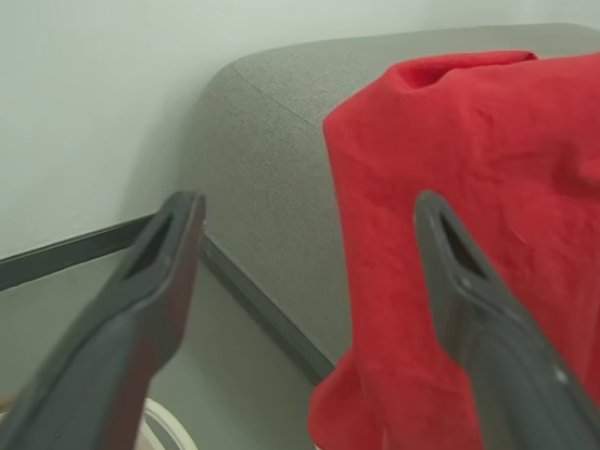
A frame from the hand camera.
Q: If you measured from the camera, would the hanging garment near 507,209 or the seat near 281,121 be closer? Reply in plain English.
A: Weighing the hanging garment near 507,209 against the seat near 281,121 for camera distance, the nearer is the hanging garment.
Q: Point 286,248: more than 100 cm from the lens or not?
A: no
